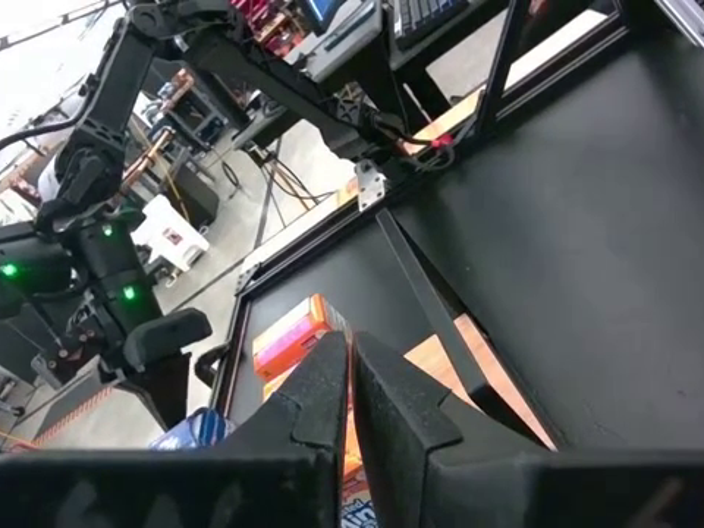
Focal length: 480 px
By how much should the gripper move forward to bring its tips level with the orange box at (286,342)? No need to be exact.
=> Approximately 0.24 m
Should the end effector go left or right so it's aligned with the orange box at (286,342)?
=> Left
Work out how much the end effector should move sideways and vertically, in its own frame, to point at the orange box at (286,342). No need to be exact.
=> 0.03 m to the left / 0.13 m down
